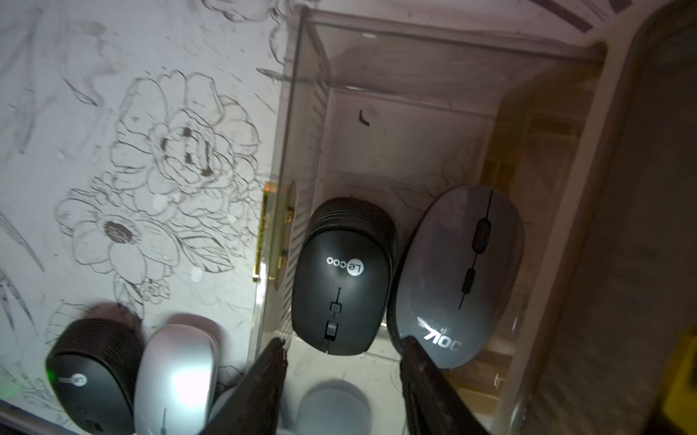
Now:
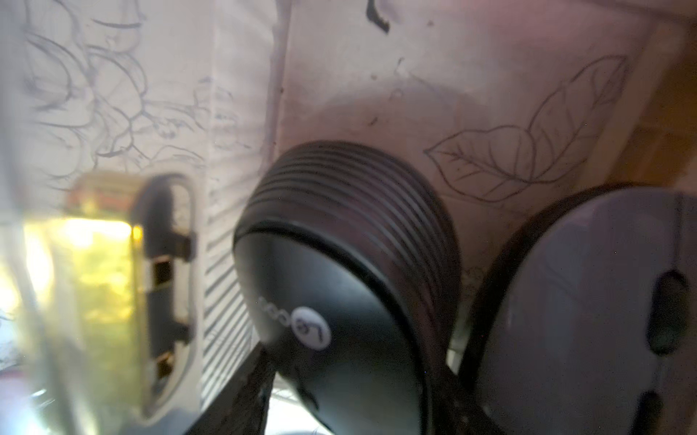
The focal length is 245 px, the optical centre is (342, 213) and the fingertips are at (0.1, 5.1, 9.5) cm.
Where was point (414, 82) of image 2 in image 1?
[381, 158]
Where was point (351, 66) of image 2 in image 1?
[351, 150]
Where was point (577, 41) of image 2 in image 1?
[455, 133]
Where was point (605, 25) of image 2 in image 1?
[469, 124]
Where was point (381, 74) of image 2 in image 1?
[365, 155]
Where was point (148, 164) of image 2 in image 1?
[254, 203]
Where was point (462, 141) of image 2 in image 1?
[409, 182]
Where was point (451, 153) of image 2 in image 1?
[405, 188]
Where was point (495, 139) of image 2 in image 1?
[426, 180]
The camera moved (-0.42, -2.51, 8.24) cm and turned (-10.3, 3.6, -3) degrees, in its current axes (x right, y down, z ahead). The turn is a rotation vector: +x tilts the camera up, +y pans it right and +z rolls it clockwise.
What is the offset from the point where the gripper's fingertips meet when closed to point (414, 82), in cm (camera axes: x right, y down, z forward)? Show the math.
Match in image 1: (381, 158)
Lens distortion: small
Without the rotation = (381, 158) rotated by (10.3, -3.6, 3) degrees = (371, 112)
Shift in x = 371 - 414 = -43 px
Pixels from centre = 371 - 342 = 29 px
Depth = (focal length × move right - pixels from centre × move ahead) / shift = (245 × (-0.42) - 29 × 8.24) / (-43) = (-102.9 - 238.96) / (-43) = -341.86 / (-43) = 8.0 cm
Right of the camera ≈ 2.3 cm
Down from the camera ≈ -4.0 cm
Offset = (right, down, depth) - fingertips = (2.3, -4.0, 8.0) - (0.1, 5.1, 9.5) = (2.2, -9.1, -1.5) cm
Between the fingers? no
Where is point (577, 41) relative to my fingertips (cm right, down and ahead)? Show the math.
Match in image 1: (455, 133)
Lens distortion: small
Without the rotation = (455, 133) rotated by (10.3, -3.6, 3) degrees = (450, 90)
Shift in x = 450 - 577 = -127 px
Pixels from centre = 450 - 342 = 108 px
Depth = (focal length × move right - pixels from centre × move ahead) / shift = (245 × (-0.42) - 108 × 8.24) / (-127) = (-102.9 - 889.92) / (-127) = -992.82 / (-127) = 7.8 cm
Right of the camera ≈ 7.5 cm
Down from the camera ≈ -5.1 cm
Offset = (right, down, depth) - fingertips = (7.5, -5.1, 7.8) - (0.1, 5.1, 9.5) = (7.4, -10.2, -1.7) cm
Between the fingers? no
